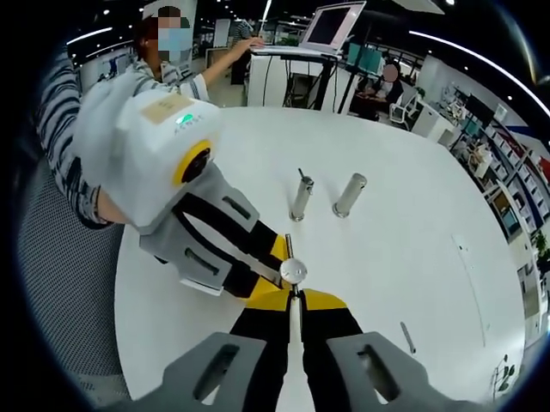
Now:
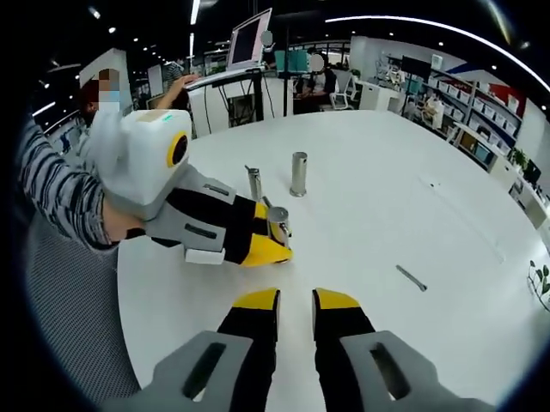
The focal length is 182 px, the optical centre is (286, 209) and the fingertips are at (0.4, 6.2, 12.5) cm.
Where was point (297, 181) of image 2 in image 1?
[345, 201]
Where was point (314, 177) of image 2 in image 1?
[362, 200]
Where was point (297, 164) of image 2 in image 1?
[353, 187]
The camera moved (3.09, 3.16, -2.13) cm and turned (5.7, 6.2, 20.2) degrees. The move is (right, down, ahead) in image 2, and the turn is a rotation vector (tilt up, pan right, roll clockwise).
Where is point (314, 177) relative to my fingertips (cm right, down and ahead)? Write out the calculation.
In image 1: (362, 200)
Lens distortion: too large to triangulate
Depth by eye ≈ 30.2 cm
Right of the camera ≈ 4.9 cm
Down from the camera ≈ -5.5 cm
Offset = (right, down, depth) − fingertips = (4.9, -5.5, 30.2) − (0.4, 6.2, 12.5) = (4.5, -11.7, 17.7) cm
Between the fingers? no
